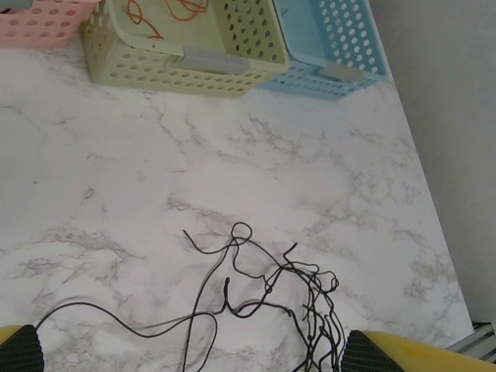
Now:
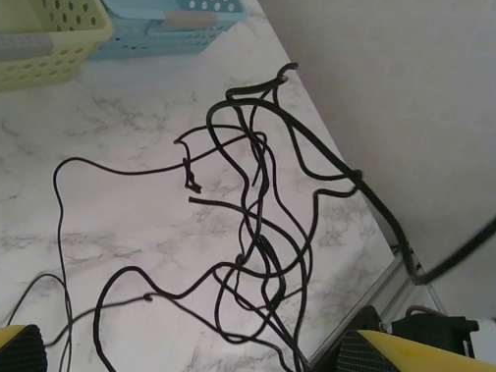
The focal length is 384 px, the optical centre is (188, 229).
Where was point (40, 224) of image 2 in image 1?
[195, 197]
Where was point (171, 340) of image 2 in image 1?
[268, 321]
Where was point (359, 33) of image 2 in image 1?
[483, 116]
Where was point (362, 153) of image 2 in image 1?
[460, 226]
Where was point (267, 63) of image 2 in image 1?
[388, 124]
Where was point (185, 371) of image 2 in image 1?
[273, 351]
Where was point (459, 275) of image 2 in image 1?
out of view
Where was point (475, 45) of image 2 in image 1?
out of view
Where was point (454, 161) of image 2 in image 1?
out of view
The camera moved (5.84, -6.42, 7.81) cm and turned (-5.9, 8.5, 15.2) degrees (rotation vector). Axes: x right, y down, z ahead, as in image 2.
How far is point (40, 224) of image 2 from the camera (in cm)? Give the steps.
In image 1: (195, 197)
Lens distortion: small
Corrected for the turn = (195, 197) rotated by (5.9, -8.5, -15.2) degrees = (124, 163)
Parallax in x = 124 - 40 = 84 px
Pixels from centre = 124 - 188 = -64 px
Depth = (focal length · move right - pixels from centre · move ahead) / parallax = (384 · 5.84 - (-64) · 7.81) / 84 = (2242.56 - (-499.84)) / 84 = 2742.4 / 84 = 32.6 cm
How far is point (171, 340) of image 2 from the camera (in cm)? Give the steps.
In image 1: (268, 321)
Lens distortion: small
Corrected for the turn = (268, 321) rotated by (5.9, -8.5, -15.2) degrees = (225, 263)
Parallax in y = 263 - 340 = -77 px
Pixels from centre = 263 - 229 = 34 px
Depth = (focal length · move down - pixels from centre · move ahead) / parallax = (384 · (-6.42) - 34 · 7.81) / (-77) = (-2465.28 - 265.54) / (-77) = -2730.82 / (-77) = 35.5 cm
